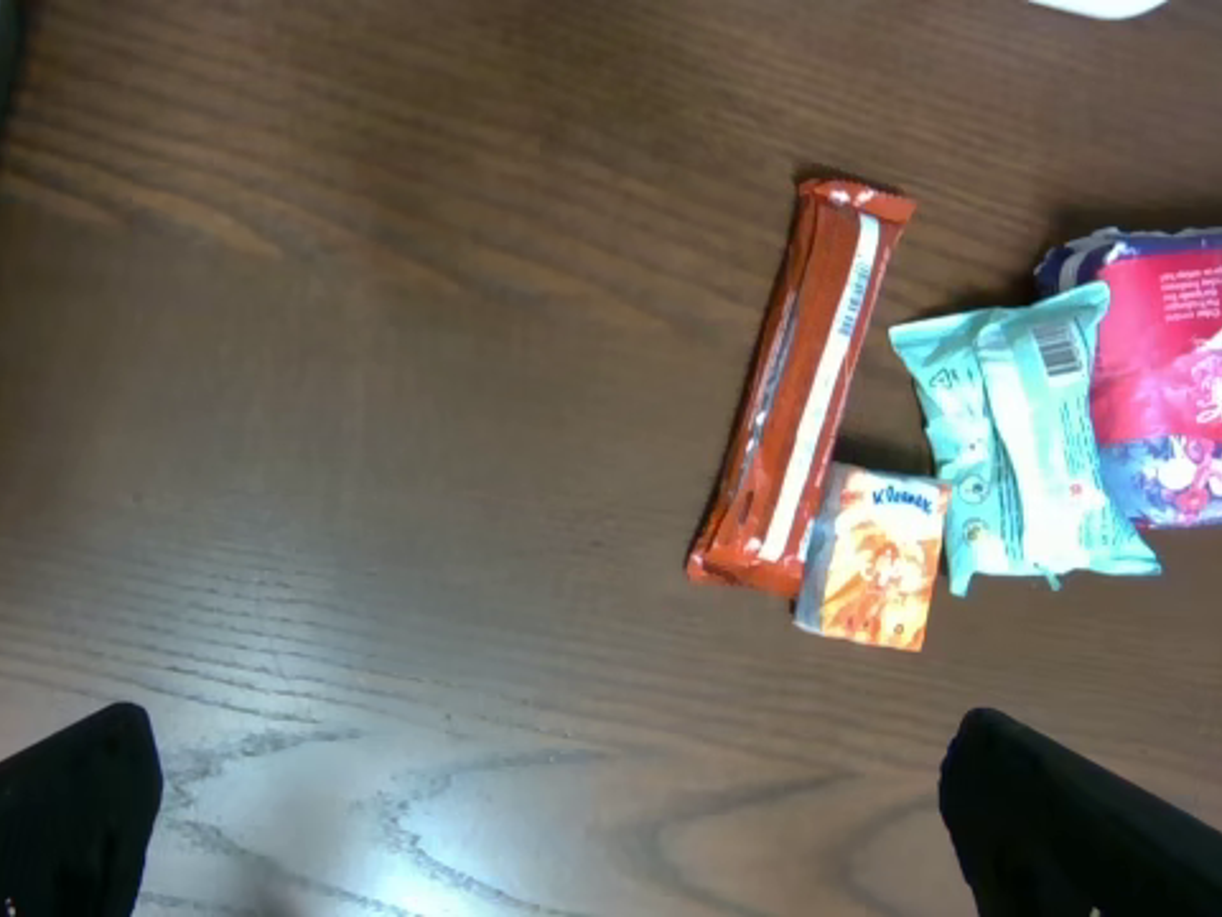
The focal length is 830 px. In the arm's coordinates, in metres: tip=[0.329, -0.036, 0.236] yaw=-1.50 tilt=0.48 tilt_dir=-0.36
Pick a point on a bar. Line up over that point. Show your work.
Bar: at (800, 383)
Going straight down, the gripper lands at: (411, 530)
Gap right in the picture ~ 0.159 m
Gap up in the picture ~ 0.062 m
Picture right, in the arm's axes = (cos(yaw), sin(yaw)) = (cos(-1.50), sin(-1.50)) = (0.071, -0.997)
Picture up, in the arm's axes = (-sin(yaw), cos(yaw)) = (0.997, 0.071)
Move = gap right * picture right + gap up * picture up = 0.159 * (0.071, -0.997) + 0.062 * (0.997, 0.071) = (0.073, -0.154) m
New position = tip + move = (0.329, -0.036) + (0.073, -0.154) = (0.402, -0.190) m
Length of the move = sqrt(0.073**2 + (-0.154)**2) = 0.170 m
Lined up before the move (within 0.02 m)? 0.170 >= 0.02, so no
